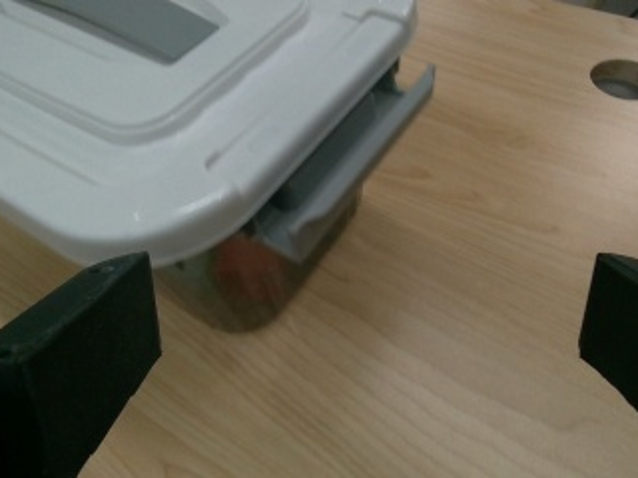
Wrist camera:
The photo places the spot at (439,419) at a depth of 0.203 meters.
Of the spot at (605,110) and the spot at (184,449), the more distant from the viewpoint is the spot at (605,110).
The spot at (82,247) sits 0.127 meters from the camera.
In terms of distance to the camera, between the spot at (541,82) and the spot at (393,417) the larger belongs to the spot at (541,82).
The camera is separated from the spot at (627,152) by 0.280 meters.
